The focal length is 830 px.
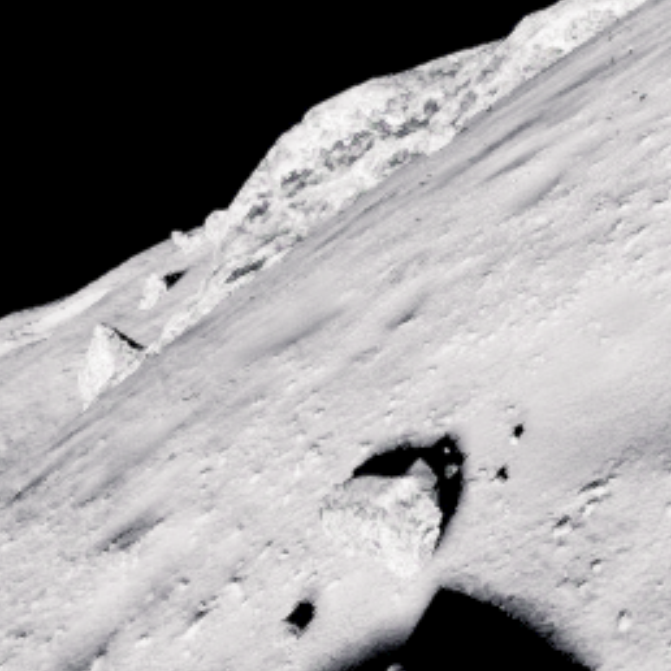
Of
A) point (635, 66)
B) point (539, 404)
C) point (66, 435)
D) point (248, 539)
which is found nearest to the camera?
point (539, 404)

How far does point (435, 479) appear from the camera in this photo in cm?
382

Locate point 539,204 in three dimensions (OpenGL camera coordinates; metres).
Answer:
(1.50, 0.99, -6.06)

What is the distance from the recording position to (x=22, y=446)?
195ft

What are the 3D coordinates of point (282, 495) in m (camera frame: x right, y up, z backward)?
(-0.30, -0.84, -5.04)

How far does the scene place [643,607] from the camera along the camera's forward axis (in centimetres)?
295

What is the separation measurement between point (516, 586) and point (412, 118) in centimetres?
1165

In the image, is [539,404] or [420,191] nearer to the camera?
[539,404]

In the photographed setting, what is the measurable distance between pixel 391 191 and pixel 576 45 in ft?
12.5

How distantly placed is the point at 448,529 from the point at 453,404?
0.92m

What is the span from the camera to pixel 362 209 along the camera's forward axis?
34.3 ft

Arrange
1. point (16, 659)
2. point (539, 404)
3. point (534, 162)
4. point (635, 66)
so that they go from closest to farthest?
1. point (539, 404)
2. point (16, 659)
3. point (534, 162)
4. point (635, 66)

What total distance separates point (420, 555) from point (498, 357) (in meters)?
1.45

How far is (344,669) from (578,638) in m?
1.02

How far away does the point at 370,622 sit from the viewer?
373 centimetres

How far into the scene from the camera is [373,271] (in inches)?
283

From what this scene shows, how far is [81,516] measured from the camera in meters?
6.78

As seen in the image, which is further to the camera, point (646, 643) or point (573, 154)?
point (573, 154)

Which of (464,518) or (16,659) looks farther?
(16,659)

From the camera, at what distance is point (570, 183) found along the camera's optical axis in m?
6.00

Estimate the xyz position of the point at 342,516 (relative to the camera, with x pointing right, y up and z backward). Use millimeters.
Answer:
(28, -741, -3918)

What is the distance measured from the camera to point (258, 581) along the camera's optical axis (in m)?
4.49

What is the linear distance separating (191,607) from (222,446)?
1589 millimetres
